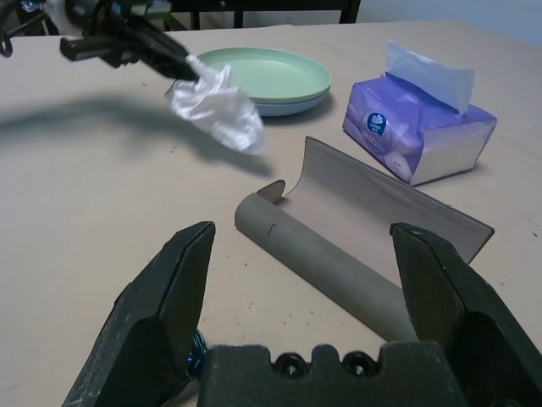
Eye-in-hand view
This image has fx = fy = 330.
[request] The surface at (x=83, y=353) and the surface at (x=345, y=33): distance? No need to be exact.
[reply] 32 inches
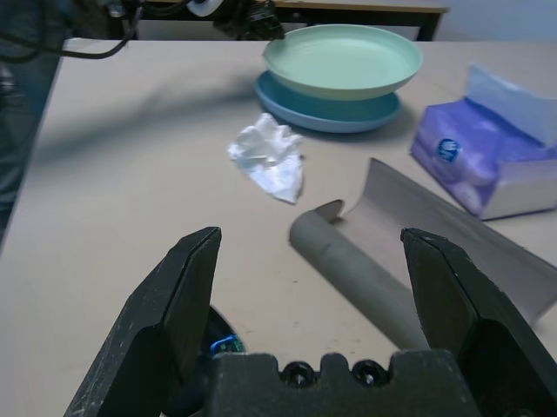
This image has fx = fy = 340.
[request] The surface at (x=49, y=287) and the surface at (x=441, y=32): distance? No need to be exact.
[reply] 80 inches
